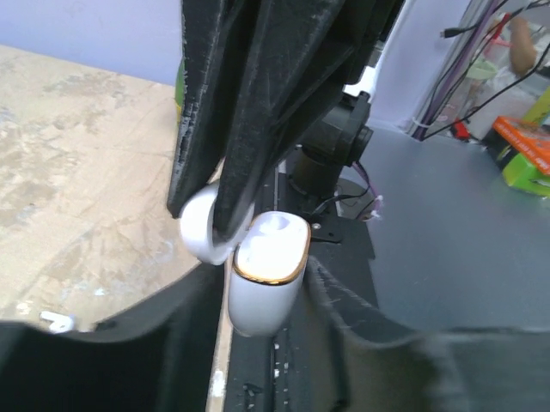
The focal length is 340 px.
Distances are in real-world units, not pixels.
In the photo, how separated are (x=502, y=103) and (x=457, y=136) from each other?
0.111 meters

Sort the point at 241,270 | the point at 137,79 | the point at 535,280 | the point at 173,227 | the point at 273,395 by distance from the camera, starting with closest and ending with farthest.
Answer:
the point at 241,270 → the point at 273,395 → the point at 173,227 → the point at 535,280 → the point at 137,79

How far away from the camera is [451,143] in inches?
28.70

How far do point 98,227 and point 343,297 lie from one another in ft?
1.080

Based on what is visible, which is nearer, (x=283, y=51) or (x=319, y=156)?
(x=283, y=51)

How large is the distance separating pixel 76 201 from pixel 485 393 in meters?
0.417

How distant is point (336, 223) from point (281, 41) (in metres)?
0.366

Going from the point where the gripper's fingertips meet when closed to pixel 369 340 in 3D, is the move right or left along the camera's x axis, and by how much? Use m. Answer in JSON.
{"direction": "right", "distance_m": 0.025}

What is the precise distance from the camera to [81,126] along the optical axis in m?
0.465

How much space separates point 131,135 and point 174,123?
7.5 cm

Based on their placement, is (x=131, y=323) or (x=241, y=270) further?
(x=241, y=270)

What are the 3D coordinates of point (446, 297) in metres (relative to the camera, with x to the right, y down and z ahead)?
(0.195, 0.104, 0.391)

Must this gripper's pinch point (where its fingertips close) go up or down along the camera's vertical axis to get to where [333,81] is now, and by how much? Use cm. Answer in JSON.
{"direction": "up", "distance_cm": 7.4}

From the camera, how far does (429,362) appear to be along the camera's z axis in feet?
0.116

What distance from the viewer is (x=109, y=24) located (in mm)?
591

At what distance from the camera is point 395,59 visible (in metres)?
0.629

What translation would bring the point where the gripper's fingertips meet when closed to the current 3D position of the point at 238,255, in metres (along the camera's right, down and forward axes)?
(-0.005, -0.010, -0.043)

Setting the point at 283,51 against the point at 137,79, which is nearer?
the point at 283,51

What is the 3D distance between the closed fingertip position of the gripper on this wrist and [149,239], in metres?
0.245

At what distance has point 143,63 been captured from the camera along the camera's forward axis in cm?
63.3

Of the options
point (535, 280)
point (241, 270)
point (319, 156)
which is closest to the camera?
point (241, 270)

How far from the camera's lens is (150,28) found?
0.596m

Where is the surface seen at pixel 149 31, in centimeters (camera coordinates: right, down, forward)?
(-23.7, -32.0, 59.8)

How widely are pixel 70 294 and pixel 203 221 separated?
25.9cm

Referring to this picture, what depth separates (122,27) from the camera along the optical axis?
59.5cm

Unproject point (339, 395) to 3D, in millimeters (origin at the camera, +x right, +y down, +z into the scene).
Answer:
(11, 36, 63)

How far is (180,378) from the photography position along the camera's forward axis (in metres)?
0.081
